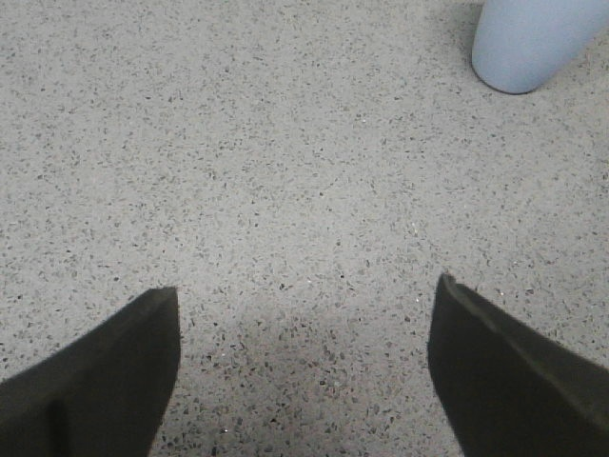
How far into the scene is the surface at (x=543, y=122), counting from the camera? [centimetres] ~32.0 centimetres
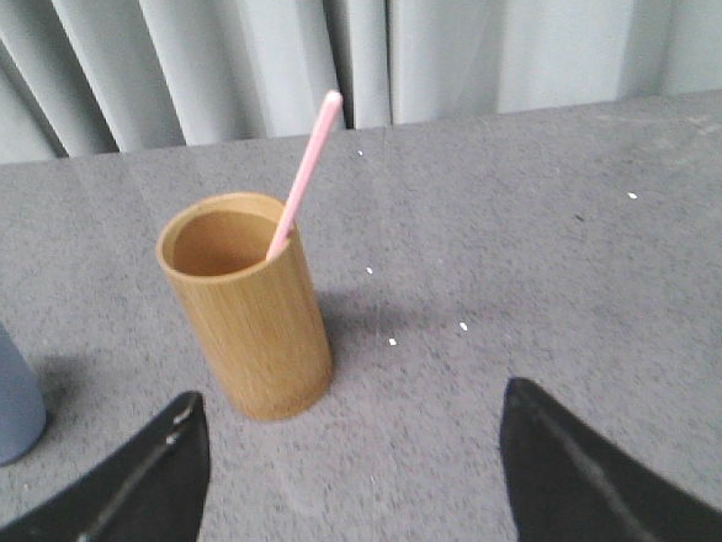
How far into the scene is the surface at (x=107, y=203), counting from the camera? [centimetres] ~62.9 centimetres
